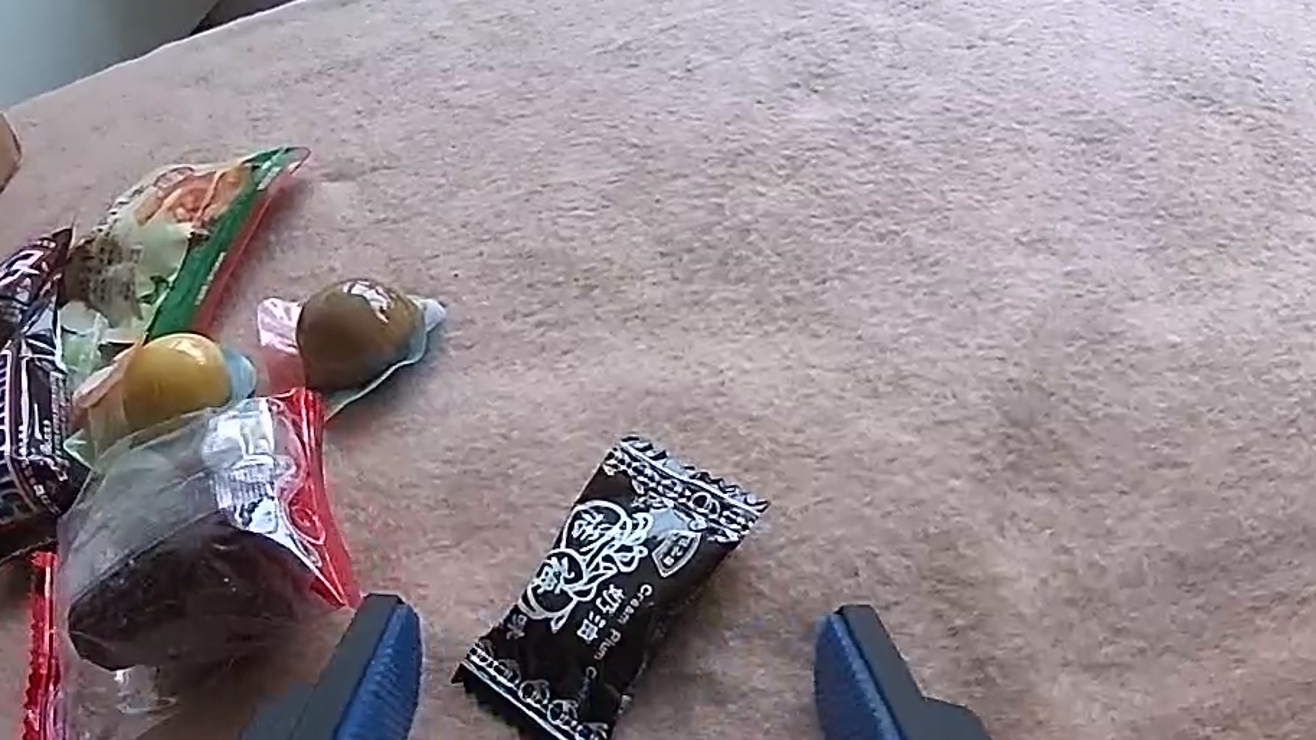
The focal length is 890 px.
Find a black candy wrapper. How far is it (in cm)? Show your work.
Location: (614, 598)
Endpoints: (518, 729), (699, 469)
Size in pixels = sqrt((699 - 518)**2 + (729 - 469)**2) = 317 px
Actual size ~ 5.0 cm
Distance from the camera = focal length * actual size / size in pixels = 890 * 5.0 / 317 = 14.0 cm
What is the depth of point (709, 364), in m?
0.166
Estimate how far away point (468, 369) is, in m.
0.182
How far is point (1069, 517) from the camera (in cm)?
12.6
